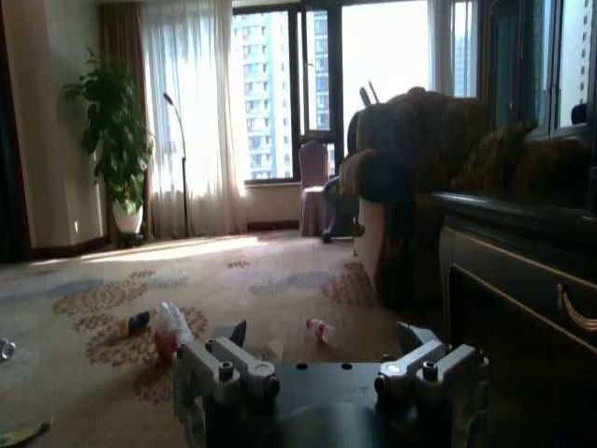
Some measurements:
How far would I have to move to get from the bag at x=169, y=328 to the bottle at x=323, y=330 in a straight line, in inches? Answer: 25.9 in.
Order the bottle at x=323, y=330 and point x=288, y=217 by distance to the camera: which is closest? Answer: The bottle at x=323, y=330.
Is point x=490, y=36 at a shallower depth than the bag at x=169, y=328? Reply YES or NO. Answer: NO.
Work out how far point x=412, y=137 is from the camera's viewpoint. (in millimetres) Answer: 2089 mm.
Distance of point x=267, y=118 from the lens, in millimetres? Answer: 4210 mm.
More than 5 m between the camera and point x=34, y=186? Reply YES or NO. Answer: NO.
